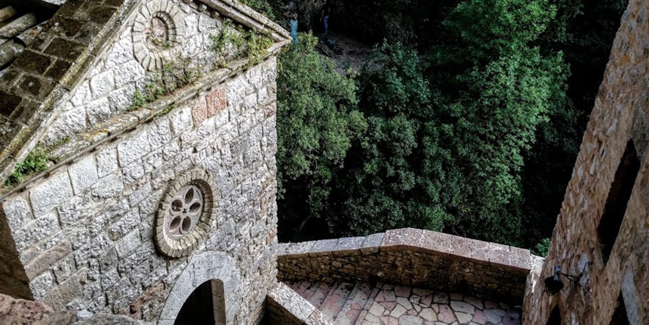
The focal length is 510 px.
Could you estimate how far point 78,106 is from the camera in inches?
133

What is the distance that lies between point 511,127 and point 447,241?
638 centimetres

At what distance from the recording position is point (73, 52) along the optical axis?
3342mm

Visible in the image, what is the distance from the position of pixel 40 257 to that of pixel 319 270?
5.23 m

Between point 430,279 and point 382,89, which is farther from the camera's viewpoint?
point 382,89

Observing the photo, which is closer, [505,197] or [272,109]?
[272,109]

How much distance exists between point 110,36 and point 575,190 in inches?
181

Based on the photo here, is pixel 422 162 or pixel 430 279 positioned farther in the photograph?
pixel 422 162

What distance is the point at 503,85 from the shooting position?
1273 centimetres

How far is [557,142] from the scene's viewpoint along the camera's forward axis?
1462 cm

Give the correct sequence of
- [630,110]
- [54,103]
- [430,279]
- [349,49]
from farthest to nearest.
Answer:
1. [349,49]
2. [430,279]
3. [630,110]
4. [54,103]

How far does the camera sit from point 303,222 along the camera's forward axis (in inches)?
541

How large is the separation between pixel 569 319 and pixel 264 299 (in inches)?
140

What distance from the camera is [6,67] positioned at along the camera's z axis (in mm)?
3445

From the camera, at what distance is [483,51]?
13234 mm

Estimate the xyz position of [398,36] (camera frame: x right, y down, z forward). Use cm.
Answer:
(250, -423, 1717)

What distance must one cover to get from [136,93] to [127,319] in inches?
77.8

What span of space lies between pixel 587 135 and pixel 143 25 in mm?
4327

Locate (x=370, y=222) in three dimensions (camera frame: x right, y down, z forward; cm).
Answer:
(117, 155, 1309)

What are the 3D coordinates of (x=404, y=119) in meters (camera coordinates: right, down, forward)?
(2.05, -1.08, 13.04)

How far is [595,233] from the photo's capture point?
4289 mm

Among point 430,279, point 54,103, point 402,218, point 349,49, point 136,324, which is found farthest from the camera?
point 349,49

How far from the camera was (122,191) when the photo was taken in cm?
391
